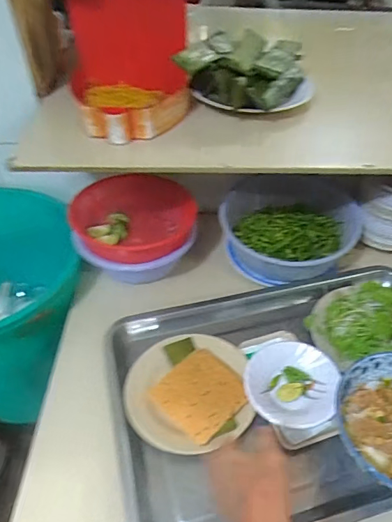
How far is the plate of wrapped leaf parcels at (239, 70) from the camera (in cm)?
63.1
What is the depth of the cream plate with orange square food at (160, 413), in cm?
53.9
